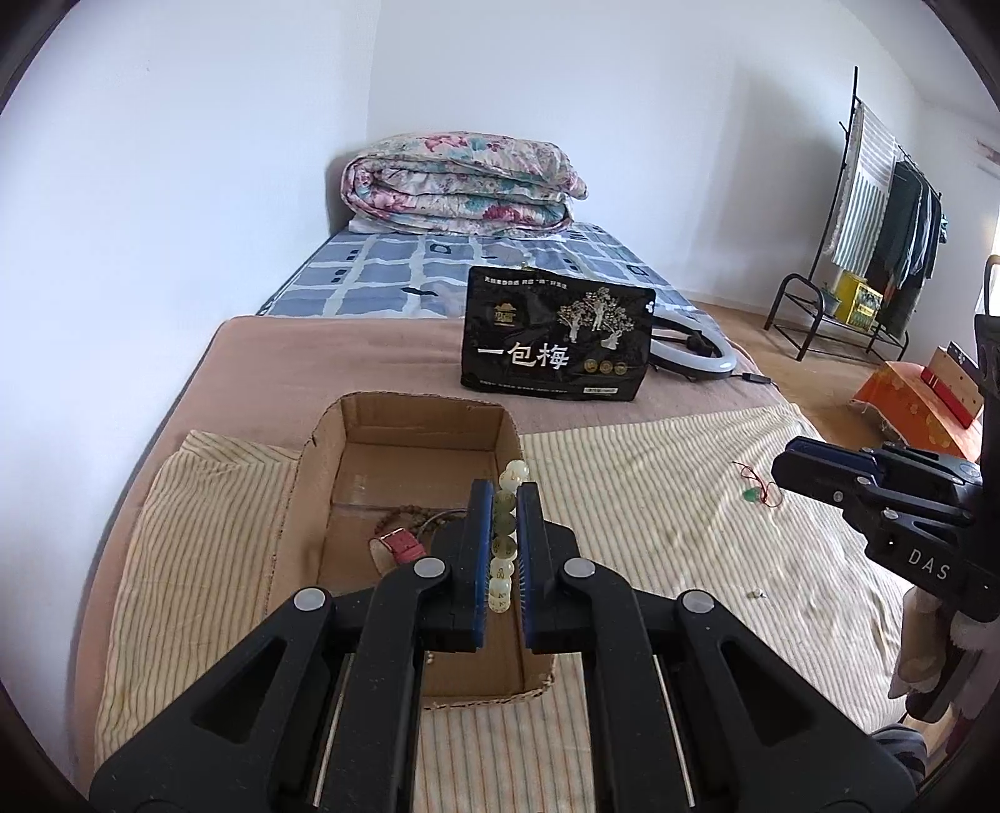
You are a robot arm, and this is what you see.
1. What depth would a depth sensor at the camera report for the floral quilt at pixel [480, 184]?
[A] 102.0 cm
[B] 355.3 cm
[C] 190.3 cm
A
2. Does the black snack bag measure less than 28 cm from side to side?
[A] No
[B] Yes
B
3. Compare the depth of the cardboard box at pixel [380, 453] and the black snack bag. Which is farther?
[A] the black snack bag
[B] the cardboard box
A
